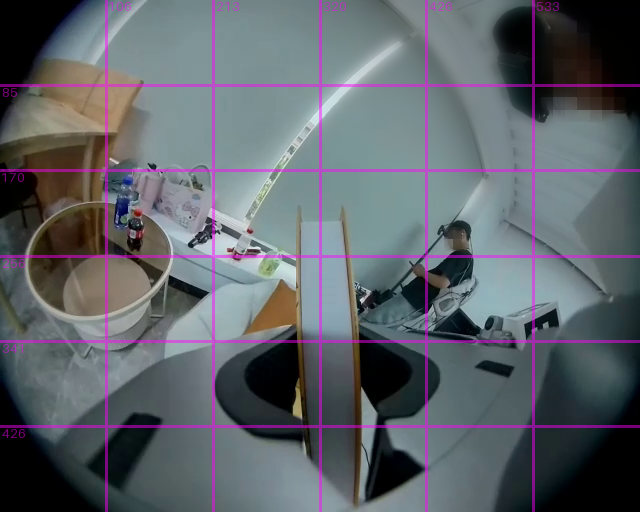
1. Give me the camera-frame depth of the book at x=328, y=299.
8.1 cm.
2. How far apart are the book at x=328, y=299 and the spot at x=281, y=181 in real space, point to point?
92.1 cm.
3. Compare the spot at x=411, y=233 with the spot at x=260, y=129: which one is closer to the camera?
The spot at x=260, y=129.
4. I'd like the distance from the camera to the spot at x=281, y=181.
83.8 cm.
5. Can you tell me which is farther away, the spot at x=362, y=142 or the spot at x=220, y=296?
The spot at x=362, y=142.
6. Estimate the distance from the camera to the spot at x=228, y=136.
63.8 cm.
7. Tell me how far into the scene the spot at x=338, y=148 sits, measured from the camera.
80.8 cm.
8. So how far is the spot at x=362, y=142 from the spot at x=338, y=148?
16.9 cm.
